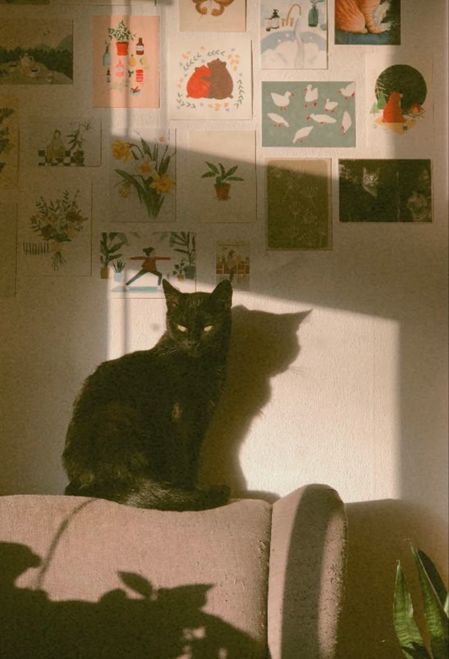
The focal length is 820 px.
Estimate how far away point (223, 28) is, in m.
1.375
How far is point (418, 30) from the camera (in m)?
1.385
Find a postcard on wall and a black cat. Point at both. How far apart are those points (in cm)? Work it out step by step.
Postcard on wall: at (142, 176), depth ≈ 137.3 cm
Black cat: at (154, 413), depth ≈ 128.7 cm
Gap in the image plane ≈ 38.7 cm
Depth gap = 137.3 - 128.7 = 8.6 cm
Straight-line distance = sqrt(gap in the image plane^2 + depth gap^2) = sqrt(38.7^2 + 8.6^2) = 39.6 cm
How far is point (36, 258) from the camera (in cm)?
136.9
